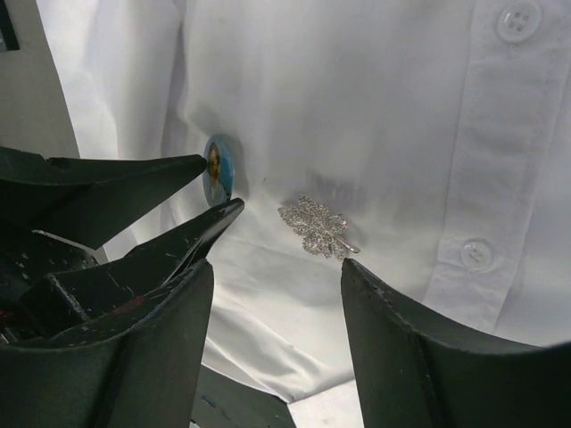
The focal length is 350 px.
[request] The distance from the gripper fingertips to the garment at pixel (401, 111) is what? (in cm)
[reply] About 7.9 centimetres
